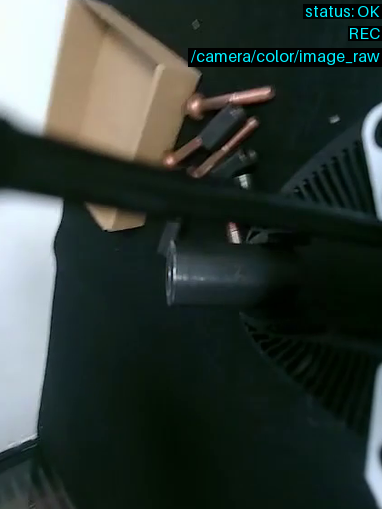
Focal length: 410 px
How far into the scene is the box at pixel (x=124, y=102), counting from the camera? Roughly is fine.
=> Around 376 millimetres
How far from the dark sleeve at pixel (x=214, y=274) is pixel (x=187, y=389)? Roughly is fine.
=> Around 262 millimetres
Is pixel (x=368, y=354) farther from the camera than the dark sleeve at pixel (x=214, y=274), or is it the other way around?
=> The dark sleeve at pixel (x=214, y=274)
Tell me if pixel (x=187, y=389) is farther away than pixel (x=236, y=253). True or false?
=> True
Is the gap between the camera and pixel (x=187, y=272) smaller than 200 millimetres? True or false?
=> True
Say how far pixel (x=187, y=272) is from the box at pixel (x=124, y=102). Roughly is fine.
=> Around 303 millimetres
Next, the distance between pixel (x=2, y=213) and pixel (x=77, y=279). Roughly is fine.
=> Around 109 millimetres
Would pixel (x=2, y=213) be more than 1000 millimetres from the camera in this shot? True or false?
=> False
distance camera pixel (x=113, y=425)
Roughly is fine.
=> Around 465 millimetres
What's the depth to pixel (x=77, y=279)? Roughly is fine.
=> Around 490 millimetres
